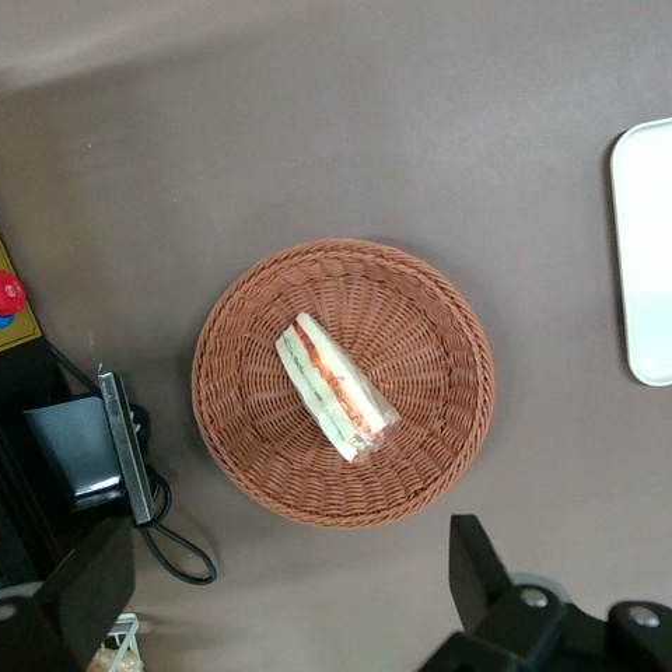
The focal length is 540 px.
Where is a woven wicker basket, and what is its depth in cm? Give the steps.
Pixel: (392, 311)
Opposite edges: (192, 383), (493, 383)
Apparent span = 493 - 192 = 301 px
Physical span ≈ 28.9 cm
Depth = focal length * physical span / apparent span = 540 * 28.9 / 301 = 51.8 cm
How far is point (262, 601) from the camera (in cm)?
64.5
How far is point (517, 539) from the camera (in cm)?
62.5
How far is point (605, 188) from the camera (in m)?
0.53
